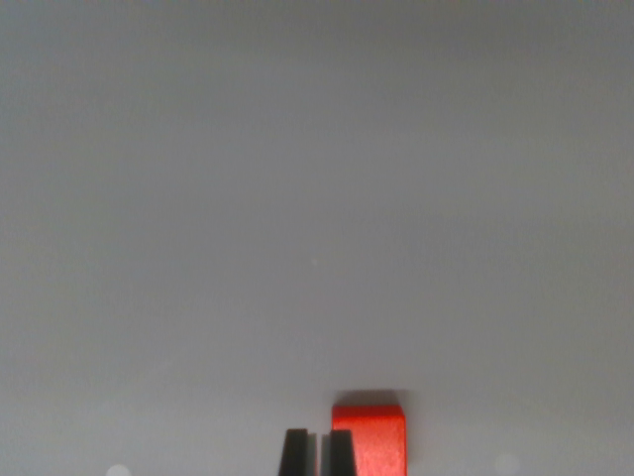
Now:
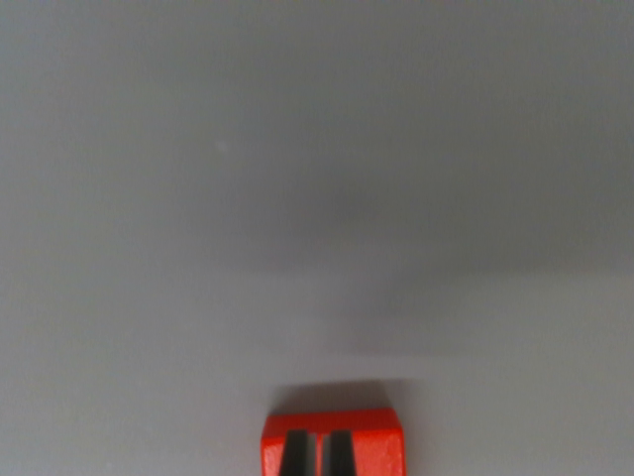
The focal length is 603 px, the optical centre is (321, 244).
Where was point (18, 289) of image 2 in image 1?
[206, 334]
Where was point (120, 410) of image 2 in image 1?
[255, 399]
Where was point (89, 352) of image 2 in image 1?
[240, 368]
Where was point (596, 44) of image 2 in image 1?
[515, 216]
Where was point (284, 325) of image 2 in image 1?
[343, 358]
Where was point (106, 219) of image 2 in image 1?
[252, 299]
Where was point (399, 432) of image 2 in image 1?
[403, 417]
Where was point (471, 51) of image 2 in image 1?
[448, 217]
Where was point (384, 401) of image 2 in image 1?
[396, 401]
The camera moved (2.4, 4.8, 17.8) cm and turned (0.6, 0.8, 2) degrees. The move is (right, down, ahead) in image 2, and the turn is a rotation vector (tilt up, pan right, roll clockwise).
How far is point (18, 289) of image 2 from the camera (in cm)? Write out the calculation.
Match in image 1: (206, 334)
Lens distortion: small
With the camera's turn undone = (206, 334) rotated by (-0.6, -0.8, -2) degrees = (200, 345)
Parallax in x = 200 - 18 = 182 px
Pixels from centre = 200 - 321 = -121 px
Depth = (focal length × move right - pixels from centre × move ahead) / parallax = (603 × 2.4 - (-121) × 17.8) / 182 = (1447.2 - (-2153.8)) / 182 = 3601 / 182 = 19.8 cm
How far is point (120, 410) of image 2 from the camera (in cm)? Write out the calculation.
Match in image 1: (255, 399)
Lens distortion: small
With the camera's turn undone = (255, 399) rotated by (-0.6, -0.8, -2) degrees = (252, 408)
Parallax in x = 252 - 120 = 132 px
Pixels from centre = 252 - 321 = -69 px
Depth = (focal length × move right - pixels from centre × move ahead) / parallax = (603 × 2.4 - (-69) × 17.8) / 132 = (1447.2 - (-1228.2)) / 132 = 2675.4 / 132 = 20.3 cm
